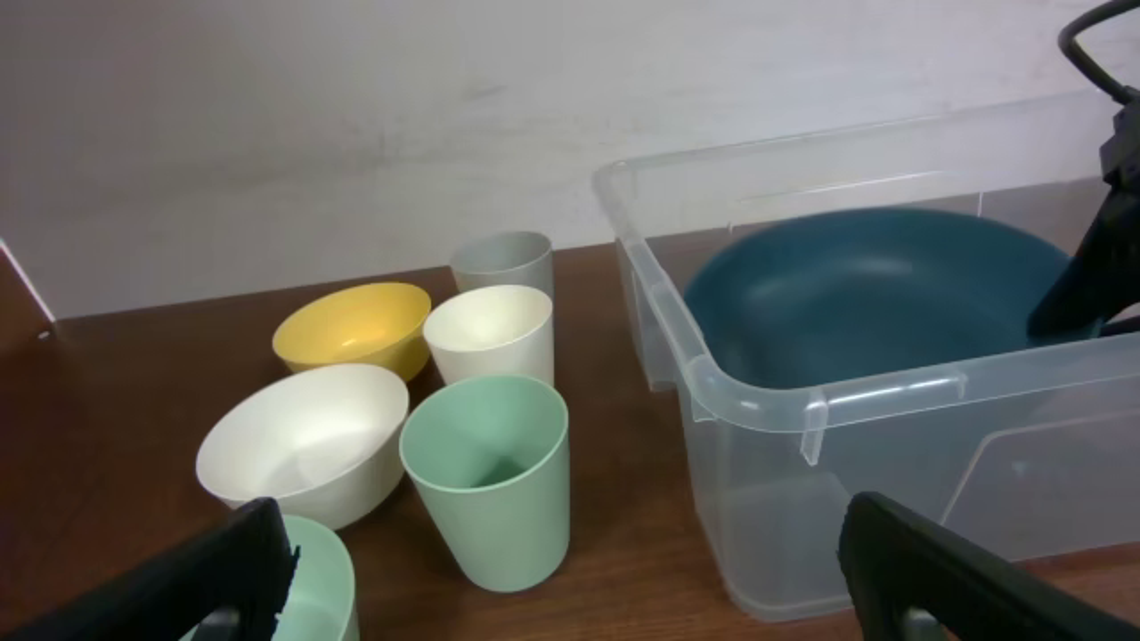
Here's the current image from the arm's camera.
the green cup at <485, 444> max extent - 4 in
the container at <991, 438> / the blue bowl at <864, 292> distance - 8 in
